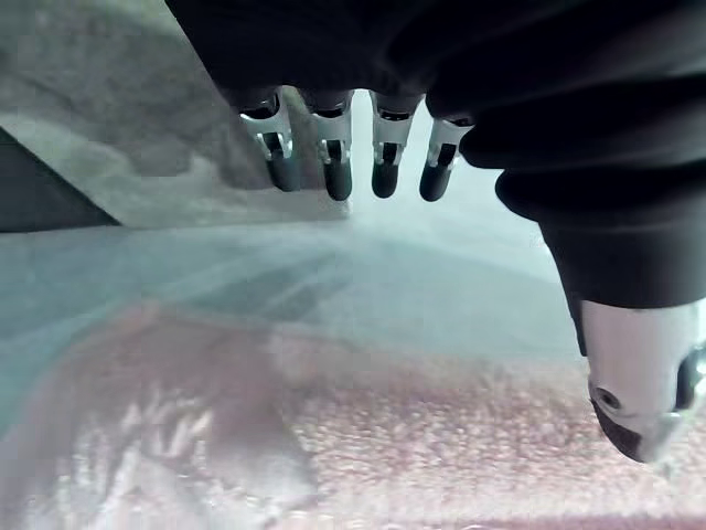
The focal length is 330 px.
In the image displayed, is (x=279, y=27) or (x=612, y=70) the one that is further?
(x=279, y=27)

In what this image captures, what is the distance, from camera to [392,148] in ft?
0.467

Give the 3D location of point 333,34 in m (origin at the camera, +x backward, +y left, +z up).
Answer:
(-0.058, 0.005, 0.043)

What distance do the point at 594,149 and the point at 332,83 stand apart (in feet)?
0.185

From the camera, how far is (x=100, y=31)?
119 mm

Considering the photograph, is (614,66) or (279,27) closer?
(614,66)

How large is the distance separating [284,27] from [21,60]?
0.135 meters

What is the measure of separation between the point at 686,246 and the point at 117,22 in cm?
17.6

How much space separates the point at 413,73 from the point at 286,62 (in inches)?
1.12

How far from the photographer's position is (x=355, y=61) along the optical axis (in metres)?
0.064

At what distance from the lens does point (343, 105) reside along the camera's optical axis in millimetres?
117

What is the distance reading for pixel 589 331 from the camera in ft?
0.205

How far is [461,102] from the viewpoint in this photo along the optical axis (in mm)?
55

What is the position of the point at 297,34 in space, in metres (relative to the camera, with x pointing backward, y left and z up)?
(-0.060, 0.012, 0.044)

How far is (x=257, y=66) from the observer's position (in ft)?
0.237

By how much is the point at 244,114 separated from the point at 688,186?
0.111 metres

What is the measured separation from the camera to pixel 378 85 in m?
0.073

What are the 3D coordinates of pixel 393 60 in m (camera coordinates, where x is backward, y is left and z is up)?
(-0.059, -0.005, 0.039)

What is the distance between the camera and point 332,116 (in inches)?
4.78
